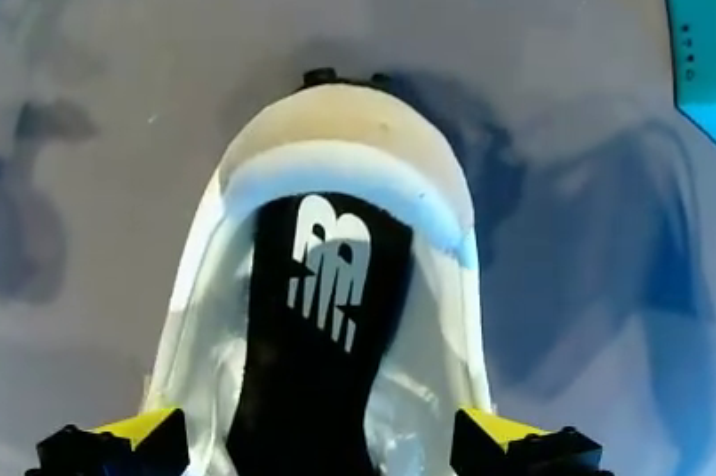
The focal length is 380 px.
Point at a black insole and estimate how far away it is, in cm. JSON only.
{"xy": [306, 356], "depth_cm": 14.3}
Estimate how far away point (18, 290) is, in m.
0.19
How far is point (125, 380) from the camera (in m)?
0.20
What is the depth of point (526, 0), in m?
0.14
